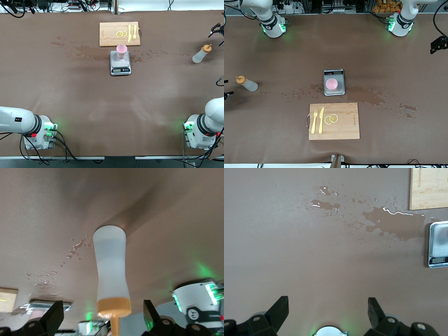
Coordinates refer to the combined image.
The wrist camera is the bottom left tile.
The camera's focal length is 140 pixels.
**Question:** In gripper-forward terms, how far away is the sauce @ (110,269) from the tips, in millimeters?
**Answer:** Still 68 mm.

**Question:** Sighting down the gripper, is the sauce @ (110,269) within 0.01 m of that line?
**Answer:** no

